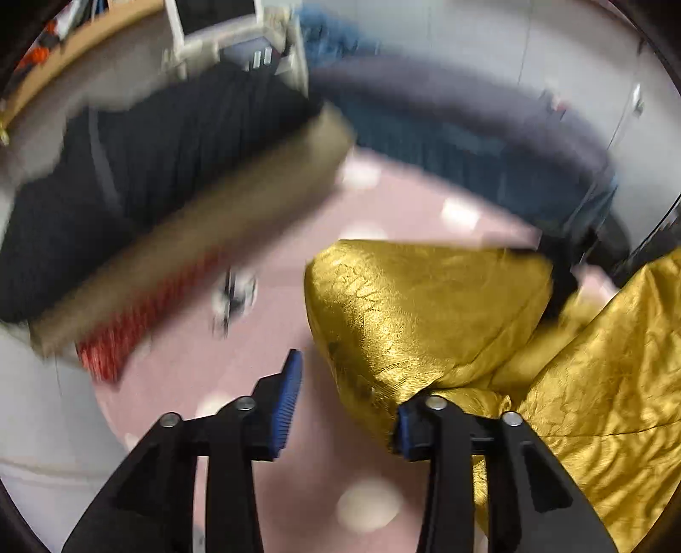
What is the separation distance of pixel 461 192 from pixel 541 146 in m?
0.425

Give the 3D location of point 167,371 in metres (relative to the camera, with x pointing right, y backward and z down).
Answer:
(-0.252, -0.310, 0.124)

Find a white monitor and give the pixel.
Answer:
(212, 21)

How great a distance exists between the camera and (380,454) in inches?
9.77

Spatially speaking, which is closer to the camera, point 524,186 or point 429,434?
point 429,434

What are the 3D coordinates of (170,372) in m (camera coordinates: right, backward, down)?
(-0.244, -0.309, 0.124)

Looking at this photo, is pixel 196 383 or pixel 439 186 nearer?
pixel 196 383

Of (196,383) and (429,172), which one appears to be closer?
(196,383)

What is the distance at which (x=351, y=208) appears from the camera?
1.454ft

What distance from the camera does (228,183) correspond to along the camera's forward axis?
0.277 meters

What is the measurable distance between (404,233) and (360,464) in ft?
1.113

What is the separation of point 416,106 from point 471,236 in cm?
76.3

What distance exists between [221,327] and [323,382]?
16.5cm

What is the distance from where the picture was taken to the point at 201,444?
0.063 m

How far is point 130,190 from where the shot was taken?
7.63 inches

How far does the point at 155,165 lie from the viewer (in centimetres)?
20.7

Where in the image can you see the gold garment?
(425, 314)

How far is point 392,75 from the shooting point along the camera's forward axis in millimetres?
945

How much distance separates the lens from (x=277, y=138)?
0.293m
